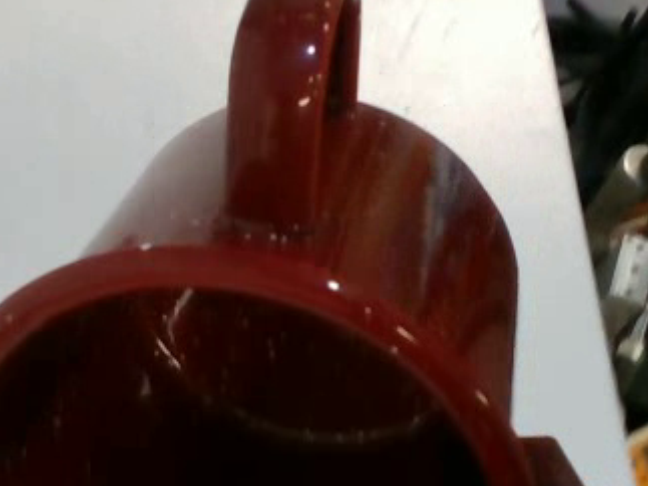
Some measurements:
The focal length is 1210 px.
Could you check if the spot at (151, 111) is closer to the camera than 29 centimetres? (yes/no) no
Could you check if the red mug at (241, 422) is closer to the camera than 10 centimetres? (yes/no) no
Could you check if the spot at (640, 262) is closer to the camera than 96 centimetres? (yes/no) yes
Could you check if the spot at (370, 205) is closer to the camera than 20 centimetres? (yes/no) yes
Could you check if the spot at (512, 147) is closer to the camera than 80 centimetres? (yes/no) yes
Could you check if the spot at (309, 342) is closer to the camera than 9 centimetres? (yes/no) no
